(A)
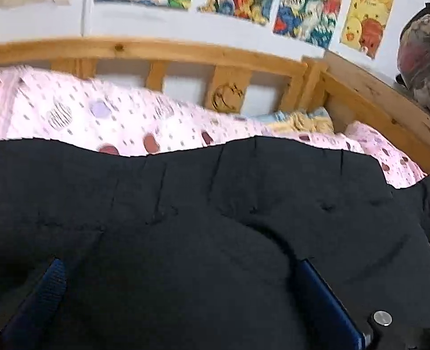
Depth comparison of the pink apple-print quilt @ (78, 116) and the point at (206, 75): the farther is the point at (206, 75).
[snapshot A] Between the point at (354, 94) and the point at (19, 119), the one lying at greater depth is the point at (354, 94).
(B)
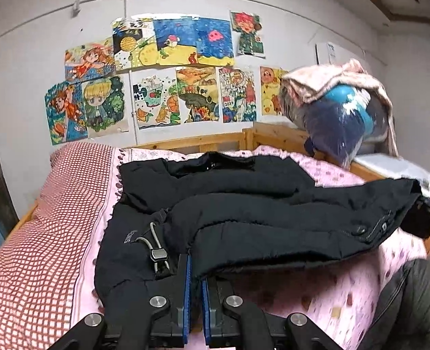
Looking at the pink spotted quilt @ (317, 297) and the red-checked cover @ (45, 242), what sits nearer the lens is the pink spotted quilt.
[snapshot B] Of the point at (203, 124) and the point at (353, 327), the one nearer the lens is the point at (353, 327).
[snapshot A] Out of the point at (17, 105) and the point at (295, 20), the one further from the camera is the point at (295, 20).
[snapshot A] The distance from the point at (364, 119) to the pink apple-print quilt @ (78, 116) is 74.4 centimeters.
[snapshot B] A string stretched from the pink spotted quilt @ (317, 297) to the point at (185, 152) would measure 116.4 centimeters.
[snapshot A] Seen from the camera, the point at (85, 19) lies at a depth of 57.3 centimeters.
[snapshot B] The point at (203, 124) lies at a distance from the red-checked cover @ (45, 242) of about 117.3 centimeters.
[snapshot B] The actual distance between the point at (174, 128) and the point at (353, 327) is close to 126.6 centimeters.
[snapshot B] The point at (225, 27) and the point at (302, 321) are 154.0 centimeters apart.
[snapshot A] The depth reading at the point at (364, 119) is 69.9 centimeters.
